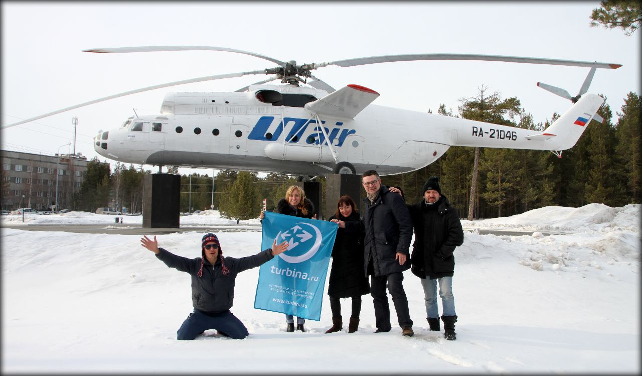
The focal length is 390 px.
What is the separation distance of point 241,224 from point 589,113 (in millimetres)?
18032

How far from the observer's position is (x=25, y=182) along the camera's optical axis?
1020 cm

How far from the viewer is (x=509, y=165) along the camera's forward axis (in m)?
35.7

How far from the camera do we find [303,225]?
460 cm

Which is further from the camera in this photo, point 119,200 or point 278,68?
point 119,200

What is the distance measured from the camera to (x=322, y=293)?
4.38m

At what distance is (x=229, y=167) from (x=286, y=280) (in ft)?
24.5

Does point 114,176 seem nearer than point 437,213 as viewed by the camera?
No

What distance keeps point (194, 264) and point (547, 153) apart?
140 feet

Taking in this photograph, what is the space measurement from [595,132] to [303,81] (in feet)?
122

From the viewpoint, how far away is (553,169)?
1551 inches

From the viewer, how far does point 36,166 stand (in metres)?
9.17

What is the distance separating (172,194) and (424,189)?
8.38 metres

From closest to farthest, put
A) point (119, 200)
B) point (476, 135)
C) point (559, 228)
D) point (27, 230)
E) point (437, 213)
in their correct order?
point (437, 213), point (27, 230), point (476, 135), point (559, 228), point (119, 200)

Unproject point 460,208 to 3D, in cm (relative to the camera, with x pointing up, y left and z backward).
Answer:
(-220, -1498, -4194)

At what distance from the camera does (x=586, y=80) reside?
16188 mm

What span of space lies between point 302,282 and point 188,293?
8.16 feet

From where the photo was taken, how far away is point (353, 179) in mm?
10727

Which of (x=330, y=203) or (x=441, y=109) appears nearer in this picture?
(x=330, y=203)

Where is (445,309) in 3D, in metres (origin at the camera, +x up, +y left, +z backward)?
(-1.27, -1.29, -4.06)

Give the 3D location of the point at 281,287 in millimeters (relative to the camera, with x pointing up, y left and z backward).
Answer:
(-1152, 460, -4516)

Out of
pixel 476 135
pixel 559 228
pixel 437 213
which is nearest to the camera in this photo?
pixel 437 213

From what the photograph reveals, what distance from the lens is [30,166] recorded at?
7.18 metres
